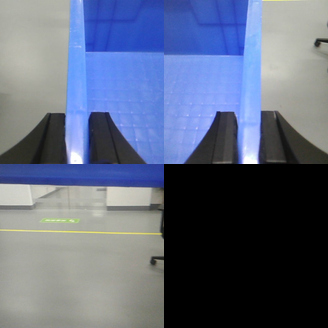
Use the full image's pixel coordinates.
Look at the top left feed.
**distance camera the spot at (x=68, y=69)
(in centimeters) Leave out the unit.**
12.9

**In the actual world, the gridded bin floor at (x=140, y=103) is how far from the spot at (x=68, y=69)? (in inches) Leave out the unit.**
8.0

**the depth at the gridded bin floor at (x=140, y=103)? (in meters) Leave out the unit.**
0.294

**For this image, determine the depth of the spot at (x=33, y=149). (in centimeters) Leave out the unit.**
7.5

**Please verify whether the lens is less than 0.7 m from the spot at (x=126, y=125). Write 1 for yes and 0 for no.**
1

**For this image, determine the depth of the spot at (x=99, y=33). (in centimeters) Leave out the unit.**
30.9

